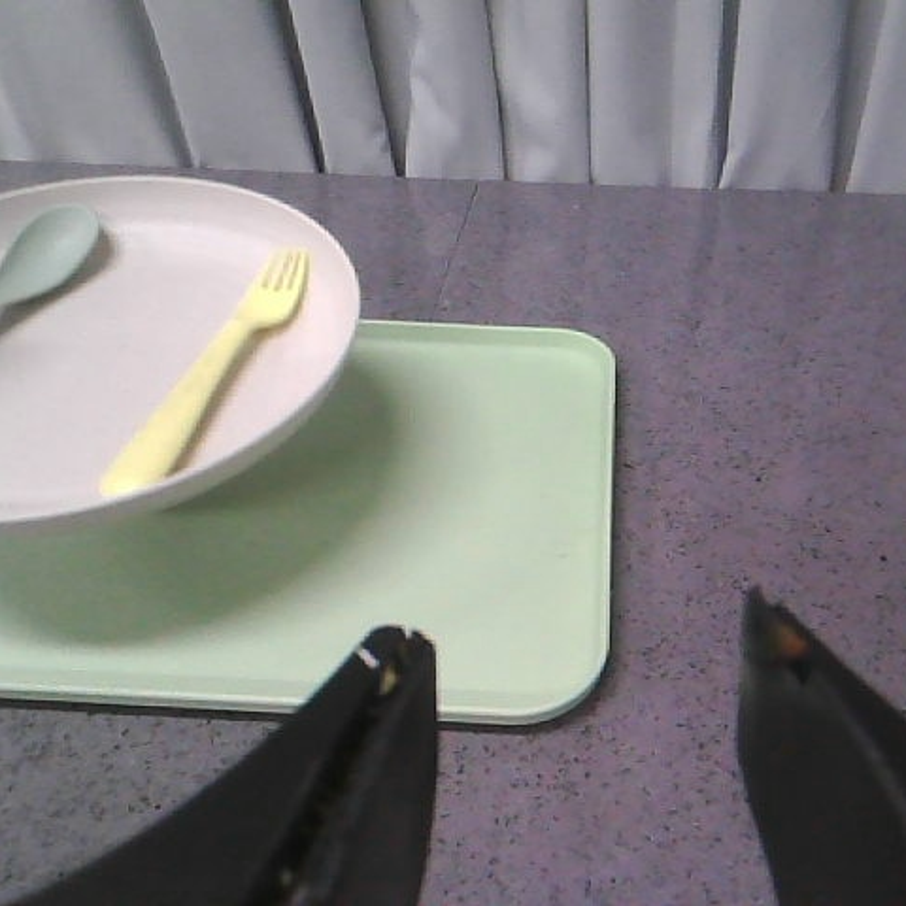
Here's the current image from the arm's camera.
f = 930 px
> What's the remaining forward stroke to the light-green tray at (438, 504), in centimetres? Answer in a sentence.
Ignoring sideways offset, the light-green tray at (438, 504) is ahead of the fingertips along the tool axis by 29.1 cm.
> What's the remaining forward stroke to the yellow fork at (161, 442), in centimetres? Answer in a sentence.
Ignoring sideways offset, the yellow fork at (161, 442) is ahead of the fingertips along the tool axis by 24.3 cm.
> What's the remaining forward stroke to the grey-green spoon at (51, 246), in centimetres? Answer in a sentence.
Ignoring sideways offset, the grey-green spoon at (51, 246) is ahead of the fingertips along the tool axis by 34.3 cm.
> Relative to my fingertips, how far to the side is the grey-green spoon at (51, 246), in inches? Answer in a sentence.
Lining my fingers up with the grey-green spoon at (51, 246) takes a sideways move of 9.7 in to the left.
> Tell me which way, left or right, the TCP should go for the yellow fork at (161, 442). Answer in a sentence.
Measured against the claw, the yellow fork at (161, 442) lies left.
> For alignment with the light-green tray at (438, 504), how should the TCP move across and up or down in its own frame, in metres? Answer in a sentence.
The sideways and vertical offset from the gripper's axis to the light-green tray at (438, 504) is 0.063 m to the left and 0.112 m down.
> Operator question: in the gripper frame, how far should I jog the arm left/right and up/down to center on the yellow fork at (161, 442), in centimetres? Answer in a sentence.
The sideways and vertical offset from the gripper's axis to the yellow fork at (161, 442) is 16.3 cm to the left and 6.2 cm down.
